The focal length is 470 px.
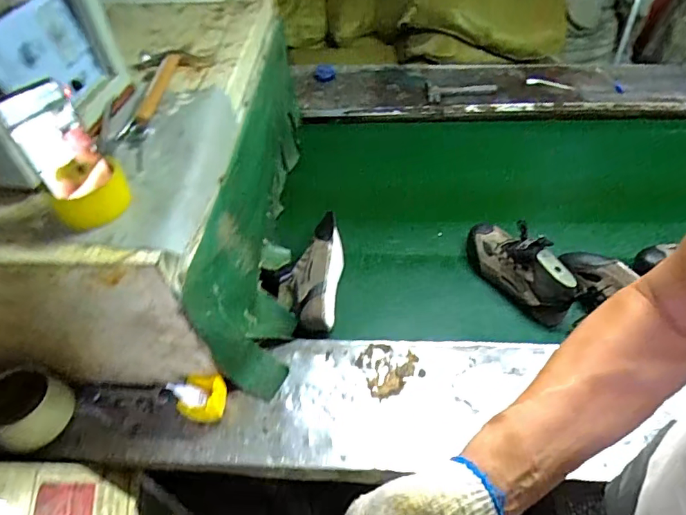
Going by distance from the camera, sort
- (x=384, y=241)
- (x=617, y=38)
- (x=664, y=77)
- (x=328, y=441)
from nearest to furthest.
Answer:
(x=328, y=441), (x=384, y=241), (x=664, y=77), (x=617, y=38)

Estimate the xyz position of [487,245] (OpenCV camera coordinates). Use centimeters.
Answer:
(31.1, -2.6, 101.8)

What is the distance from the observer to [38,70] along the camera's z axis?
700 mm

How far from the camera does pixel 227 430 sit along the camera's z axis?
0.787 m

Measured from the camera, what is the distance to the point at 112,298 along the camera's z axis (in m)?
0.642

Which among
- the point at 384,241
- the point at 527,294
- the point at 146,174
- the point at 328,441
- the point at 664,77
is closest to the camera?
the point at 146,174

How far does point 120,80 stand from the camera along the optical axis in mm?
816

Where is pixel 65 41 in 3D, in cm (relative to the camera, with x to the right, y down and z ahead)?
(-44.1, -34.3, 75.4)

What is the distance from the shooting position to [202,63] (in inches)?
34.82

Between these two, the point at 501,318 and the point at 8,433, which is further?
the point at 501,318

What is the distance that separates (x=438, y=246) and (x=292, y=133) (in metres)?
0.528

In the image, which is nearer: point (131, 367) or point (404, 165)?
point (131, 367)

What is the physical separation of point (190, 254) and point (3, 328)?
305 millimetres

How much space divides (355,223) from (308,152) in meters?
0.368

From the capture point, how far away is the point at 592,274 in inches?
36.54

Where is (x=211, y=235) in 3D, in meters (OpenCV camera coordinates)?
(-0.204, -0.035, 0.738)

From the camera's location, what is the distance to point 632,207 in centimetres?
144.9

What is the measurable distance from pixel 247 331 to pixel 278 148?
581 mm

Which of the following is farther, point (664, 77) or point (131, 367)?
point (664, 77)

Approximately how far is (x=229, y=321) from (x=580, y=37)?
211.9cm

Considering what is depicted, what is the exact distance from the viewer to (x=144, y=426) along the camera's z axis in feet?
2.632

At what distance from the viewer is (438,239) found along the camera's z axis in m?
1.083

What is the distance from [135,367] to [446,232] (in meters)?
0.710
